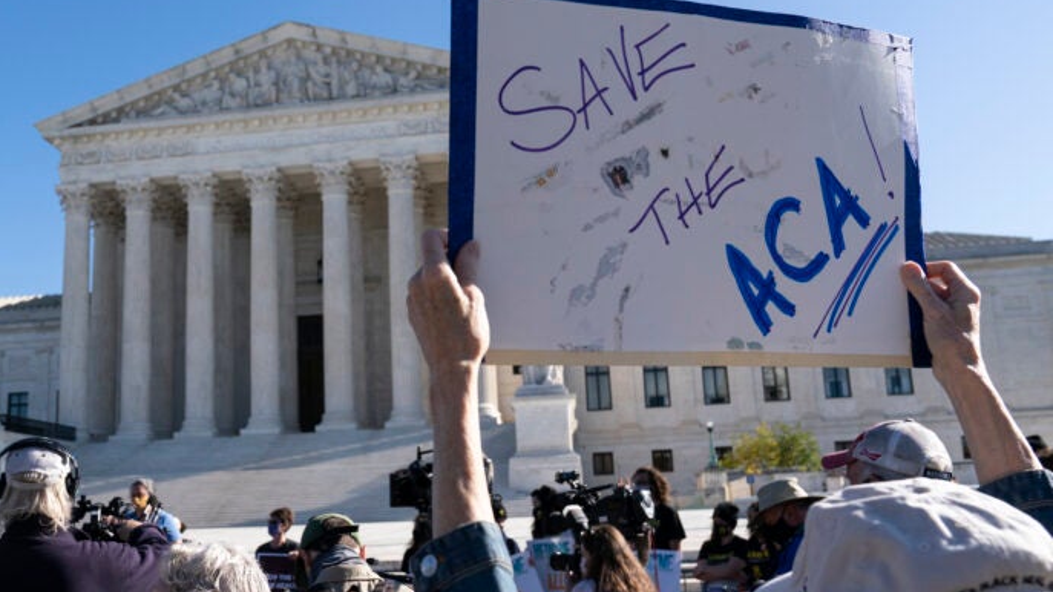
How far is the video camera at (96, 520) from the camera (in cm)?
564.6
